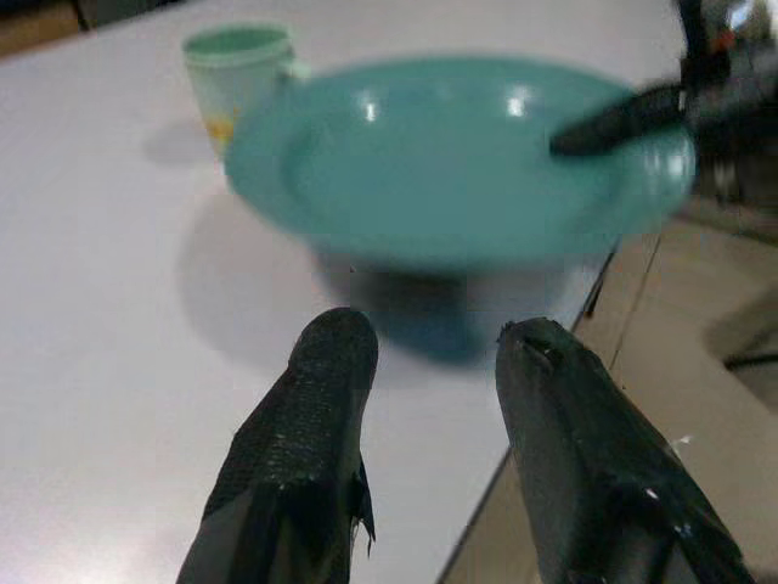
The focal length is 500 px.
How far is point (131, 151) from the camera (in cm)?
40.0
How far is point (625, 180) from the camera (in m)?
0.245
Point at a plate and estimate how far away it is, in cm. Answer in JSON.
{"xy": [462, 159], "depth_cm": 29.2}
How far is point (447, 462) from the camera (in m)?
0.199
